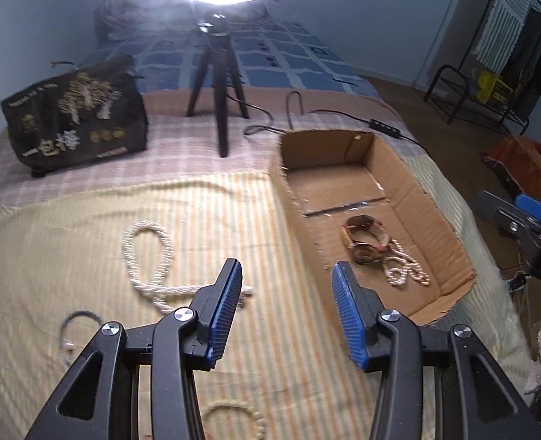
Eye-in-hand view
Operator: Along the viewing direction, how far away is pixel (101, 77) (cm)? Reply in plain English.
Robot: In this image, the depth of pixel (101, 77) is roughly 23.4 cm.
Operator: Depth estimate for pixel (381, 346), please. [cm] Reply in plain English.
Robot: From the lens, pixel (381, 346) is about 6.4 cm away.
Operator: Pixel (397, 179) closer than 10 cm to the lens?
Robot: No.
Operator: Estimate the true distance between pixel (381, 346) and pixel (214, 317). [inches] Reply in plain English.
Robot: In the real scene, pixel (381, 346) and pixel (214, 317) are separated by 2.1 in, point to point.
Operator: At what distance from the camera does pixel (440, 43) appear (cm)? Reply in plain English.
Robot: The z-distance from the camera to pixel (440, 43) is 133.3 cm.
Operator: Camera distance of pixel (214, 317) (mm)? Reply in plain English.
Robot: The camera sees pixel (214, 317) at a depth of 80 mm.
